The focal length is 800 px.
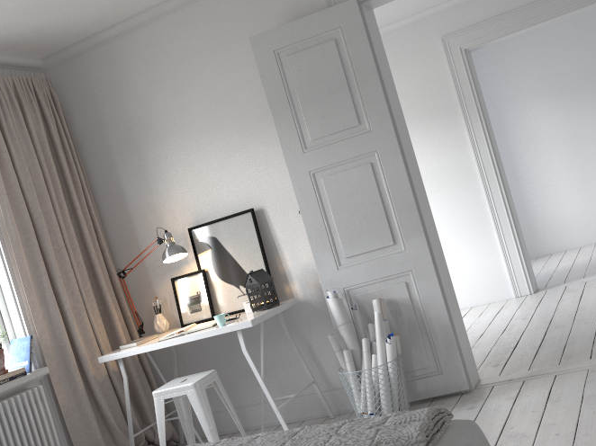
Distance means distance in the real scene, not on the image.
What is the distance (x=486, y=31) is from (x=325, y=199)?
342cm

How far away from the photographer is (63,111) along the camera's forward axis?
5.52 m

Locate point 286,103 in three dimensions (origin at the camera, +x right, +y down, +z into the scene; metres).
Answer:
(-0.07, -0.70, 4.73)

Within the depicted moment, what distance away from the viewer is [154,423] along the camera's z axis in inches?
198

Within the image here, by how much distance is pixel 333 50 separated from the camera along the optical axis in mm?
4638

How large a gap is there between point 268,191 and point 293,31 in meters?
0.98

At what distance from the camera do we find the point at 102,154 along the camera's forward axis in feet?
17.8

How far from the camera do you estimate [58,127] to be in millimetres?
5362

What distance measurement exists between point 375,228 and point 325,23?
1213 millimetres

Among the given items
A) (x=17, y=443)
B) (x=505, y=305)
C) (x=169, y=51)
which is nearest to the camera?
(x=17, y=443)

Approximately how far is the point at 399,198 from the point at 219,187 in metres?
1.20

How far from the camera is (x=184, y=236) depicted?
5.25 meters

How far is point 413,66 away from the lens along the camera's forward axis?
25.0 feet

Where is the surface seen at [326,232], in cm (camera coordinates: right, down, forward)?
(17, 6, 472)

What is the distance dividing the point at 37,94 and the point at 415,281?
109 inches

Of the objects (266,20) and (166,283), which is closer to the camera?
(266,20)

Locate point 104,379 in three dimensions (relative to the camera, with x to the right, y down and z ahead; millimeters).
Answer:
(-1224, 990, 4992)

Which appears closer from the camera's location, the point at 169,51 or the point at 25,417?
the point at 25,417

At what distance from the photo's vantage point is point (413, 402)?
15.5 feet

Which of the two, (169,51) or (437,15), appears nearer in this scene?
(169,51)

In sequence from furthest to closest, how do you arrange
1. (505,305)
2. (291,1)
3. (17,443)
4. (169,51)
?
1. (505,305)
2. (169,51)
3. (291,1)
4. (17,443)

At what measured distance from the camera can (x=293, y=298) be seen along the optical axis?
493 cm

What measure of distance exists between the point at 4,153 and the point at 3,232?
0.48 m
